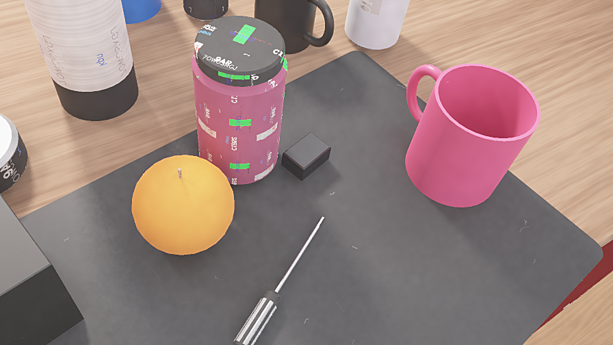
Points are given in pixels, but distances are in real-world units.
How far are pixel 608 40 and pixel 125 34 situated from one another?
0.601 m

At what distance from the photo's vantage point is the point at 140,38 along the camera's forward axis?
0.593m

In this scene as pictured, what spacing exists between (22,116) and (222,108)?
0.771 ft

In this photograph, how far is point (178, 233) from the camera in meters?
0.391

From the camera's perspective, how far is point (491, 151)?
0.434m

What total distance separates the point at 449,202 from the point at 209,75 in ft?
0.831

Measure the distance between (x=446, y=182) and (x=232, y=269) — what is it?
20.5 cm

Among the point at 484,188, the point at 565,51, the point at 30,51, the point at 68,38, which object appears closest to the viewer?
the point at 68,38

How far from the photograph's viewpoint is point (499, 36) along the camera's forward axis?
0.670m

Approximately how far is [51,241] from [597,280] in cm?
91.8

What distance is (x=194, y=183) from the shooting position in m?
0.396

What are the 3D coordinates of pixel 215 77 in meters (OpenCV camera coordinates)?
(-0.067, -0.069, 0.386)

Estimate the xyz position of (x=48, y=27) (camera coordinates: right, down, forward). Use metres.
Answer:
(-0.209, -0.117, 0.428)

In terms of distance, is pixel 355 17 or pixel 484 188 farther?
pixel 355 17

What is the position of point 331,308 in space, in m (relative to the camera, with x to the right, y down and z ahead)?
(0.020, 0.110, 0.426)

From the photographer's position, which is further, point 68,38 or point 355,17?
point 355,17

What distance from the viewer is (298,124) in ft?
1.775

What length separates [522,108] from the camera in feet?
1.557

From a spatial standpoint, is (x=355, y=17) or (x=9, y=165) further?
(x=355, y=17)

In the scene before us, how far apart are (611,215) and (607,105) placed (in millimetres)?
163

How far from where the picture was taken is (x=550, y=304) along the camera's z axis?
1.474ft

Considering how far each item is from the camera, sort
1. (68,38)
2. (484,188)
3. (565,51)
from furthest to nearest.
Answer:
(565,51)
(484,188)
(68,38)

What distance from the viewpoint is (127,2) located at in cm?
58.4
